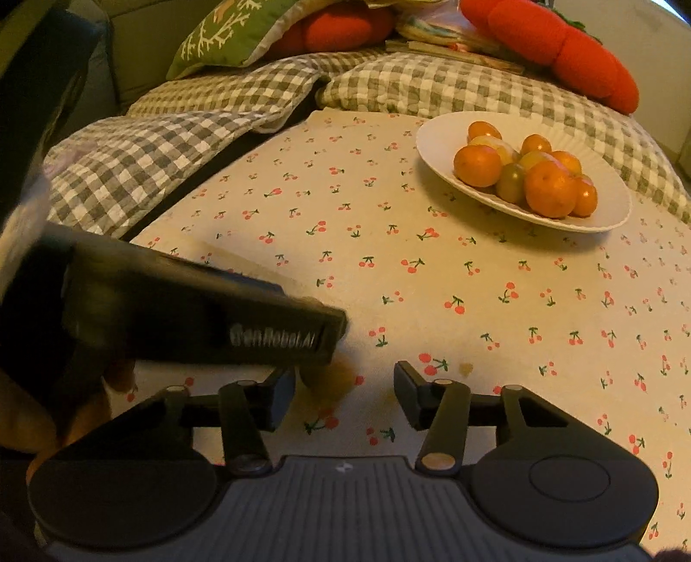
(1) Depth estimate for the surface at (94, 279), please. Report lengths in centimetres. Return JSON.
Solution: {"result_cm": 5.2}
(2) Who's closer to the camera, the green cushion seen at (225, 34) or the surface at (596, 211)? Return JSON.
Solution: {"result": "surface at (596, 211)"}
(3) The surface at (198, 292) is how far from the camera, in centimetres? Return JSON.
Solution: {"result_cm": 6.8}
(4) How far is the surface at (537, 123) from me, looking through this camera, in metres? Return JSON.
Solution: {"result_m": 0.280}
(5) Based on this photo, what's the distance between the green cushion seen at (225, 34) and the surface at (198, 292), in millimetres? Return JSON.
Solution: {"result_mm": 566}
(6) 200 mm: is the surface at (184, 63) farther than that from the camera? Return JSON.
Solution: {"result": true}
